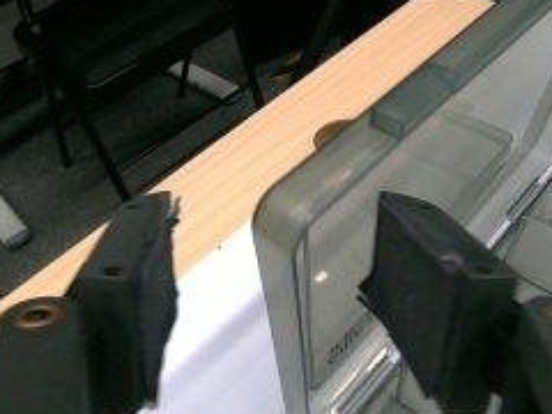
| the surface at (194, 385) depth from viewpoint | 0.249m. |
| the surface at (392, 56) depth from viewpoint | 0.474m. |
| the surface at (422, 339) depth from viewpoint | 0.090m. |
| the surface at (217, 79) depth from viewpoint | 1.641m. |
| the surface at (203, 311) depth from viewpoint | 0.279m. |
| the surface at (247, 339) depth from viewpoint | 0.264m. |
